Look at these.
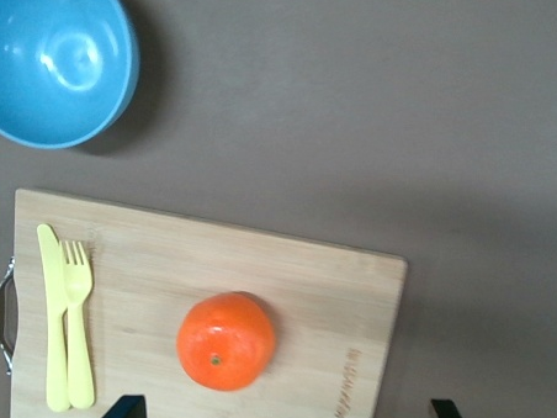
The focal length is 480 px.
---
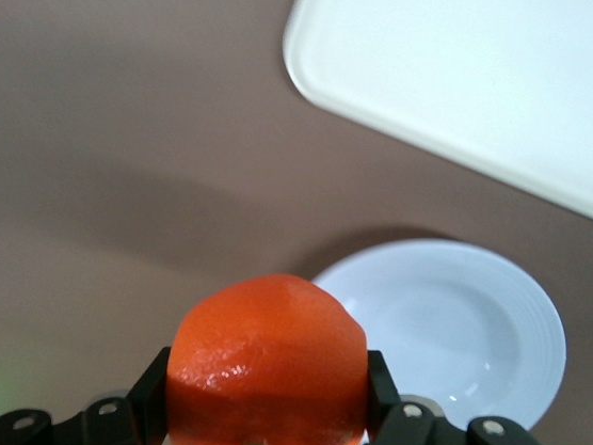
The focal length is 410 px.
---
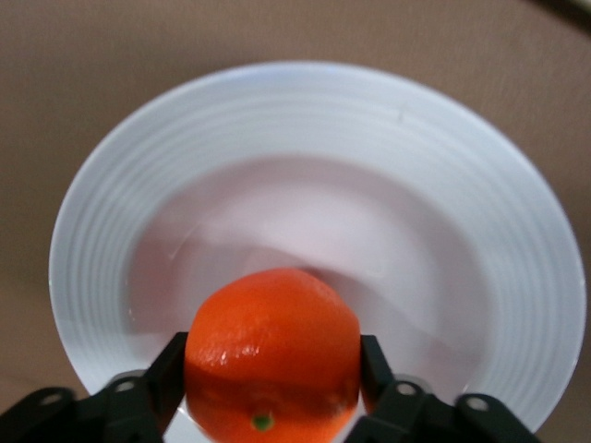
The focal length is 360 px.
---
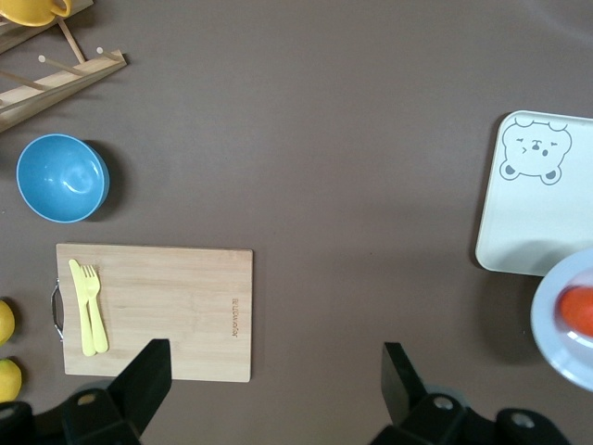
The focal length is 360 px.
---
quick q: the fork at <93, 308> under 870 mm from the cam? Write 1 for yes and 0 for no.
1
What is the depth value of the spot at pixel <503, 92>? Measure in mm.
576
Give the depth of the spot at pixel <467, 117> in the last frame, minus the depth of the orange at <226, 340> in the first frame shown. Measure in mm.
230
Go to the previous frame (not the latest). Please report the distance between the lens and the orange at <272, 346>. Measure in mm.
120
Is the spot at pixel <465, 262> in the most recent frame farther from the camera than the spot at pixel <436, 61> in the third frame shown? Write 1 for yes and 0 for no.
1
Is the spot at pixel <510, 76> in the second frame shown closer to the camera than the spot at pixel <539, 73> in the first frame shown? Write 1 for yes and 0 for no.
1
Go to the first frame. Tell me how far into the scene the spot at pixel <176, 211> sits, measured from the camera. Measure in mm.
414
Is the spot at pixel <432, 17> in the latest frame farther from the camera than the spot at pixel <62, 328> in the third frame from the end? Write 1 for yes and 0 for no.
1
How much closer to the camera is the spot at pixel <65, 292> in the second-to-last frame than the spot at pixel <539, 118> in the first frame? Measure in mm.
207
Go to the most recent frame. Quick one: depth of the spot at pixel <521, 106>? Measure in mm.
579
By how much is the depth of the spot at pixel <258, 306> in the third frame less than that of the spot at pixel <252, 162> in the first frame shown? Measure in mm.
271
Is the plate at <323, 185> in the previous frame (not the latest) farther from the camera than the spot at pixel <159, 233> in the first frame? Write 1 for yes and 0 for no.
0
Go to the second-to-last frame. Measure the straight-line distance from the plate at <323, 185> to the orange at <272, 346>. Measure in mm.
65
